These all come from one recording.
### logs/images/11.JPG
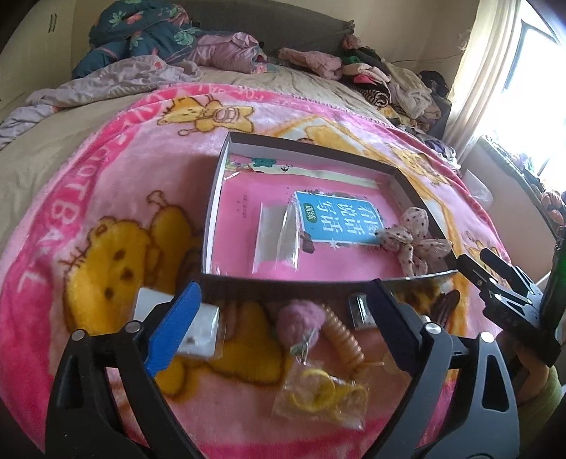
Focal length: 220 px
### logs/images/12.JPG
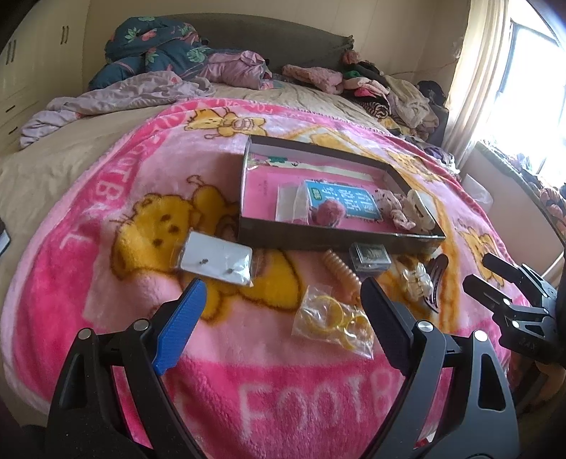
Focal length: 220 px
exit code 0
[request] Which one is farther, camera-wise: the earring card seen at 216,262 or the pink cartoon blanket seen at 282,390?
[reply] The earring card
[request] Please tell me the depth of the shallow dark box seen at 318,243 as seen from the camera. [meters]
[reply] About 0.239 metres
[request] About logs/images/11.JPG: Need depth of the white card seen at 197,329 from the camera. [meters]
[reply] About 0.140 metres
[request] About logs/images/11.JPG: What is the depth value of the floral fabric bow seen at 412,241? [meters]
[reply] About 0.251 metres
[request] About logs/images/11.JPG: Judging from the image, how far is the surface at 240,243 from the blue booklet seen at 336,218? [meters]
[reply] About 0.123 metres
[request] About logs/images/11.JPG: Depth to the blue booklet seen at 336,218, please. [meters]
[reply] About 0.267 metres
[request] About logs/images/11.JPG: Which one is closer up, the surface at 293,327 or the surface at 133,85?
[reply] The surface at 293,327
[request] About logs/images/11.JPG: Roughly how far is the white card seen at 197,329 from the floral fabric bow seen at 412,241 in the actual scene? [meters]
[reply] About 0.263 metres
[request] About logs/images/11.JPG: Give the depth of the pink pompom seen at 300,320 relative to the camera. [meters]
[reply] About 0.146 metres
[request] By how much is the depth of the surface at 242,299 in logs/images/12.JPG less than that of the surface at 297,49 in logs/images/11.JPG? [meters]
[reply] 1.198 metres
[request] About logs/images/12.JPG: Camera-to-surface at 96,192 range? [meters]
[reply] About 0.236 metres
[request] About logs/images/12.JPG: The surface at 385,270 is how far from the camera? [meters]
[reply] About 0.233 metres
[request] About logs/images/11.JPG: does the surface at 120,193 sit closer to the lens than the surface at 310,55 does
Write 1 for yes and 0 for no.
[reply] 1
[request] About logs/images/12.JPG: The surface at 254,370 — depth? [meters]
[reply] About 0.150 metres
